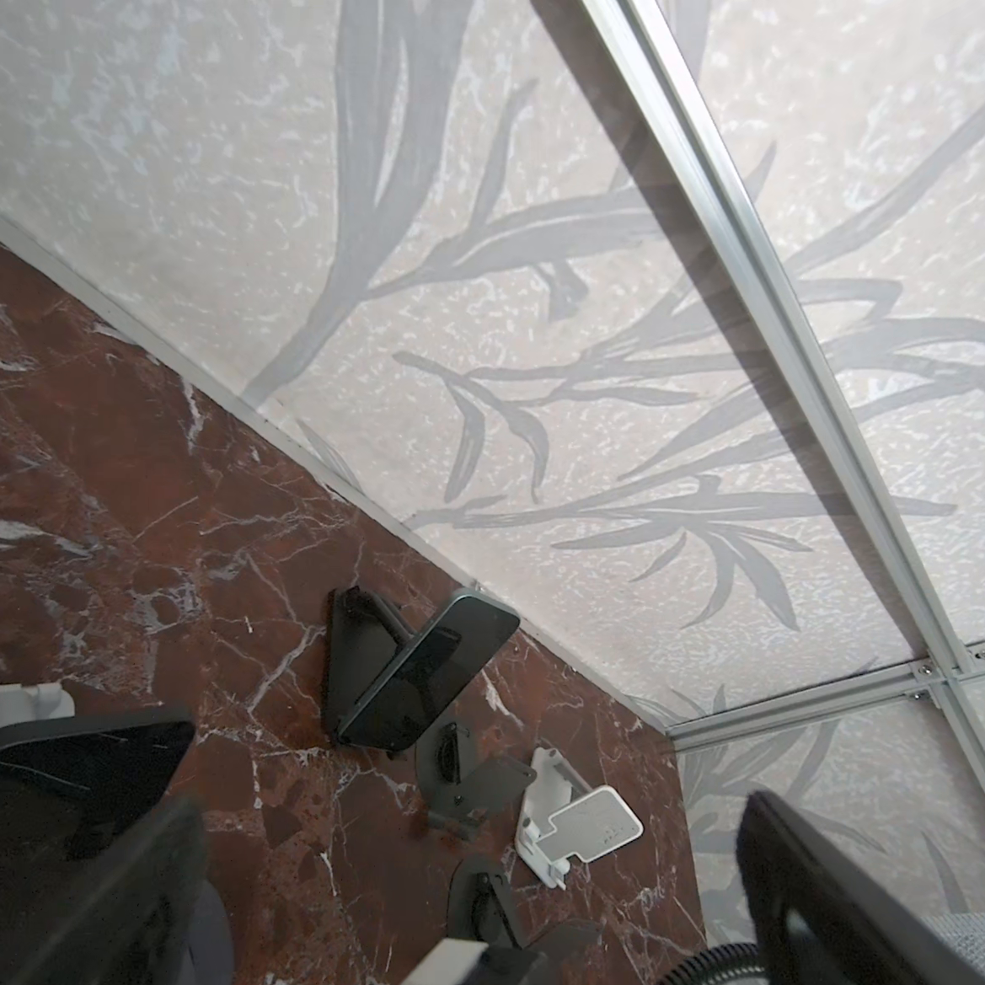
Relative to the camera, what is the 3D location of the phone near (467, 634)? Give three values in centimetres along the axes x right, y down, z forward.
-0.4, 8.6, 40.2
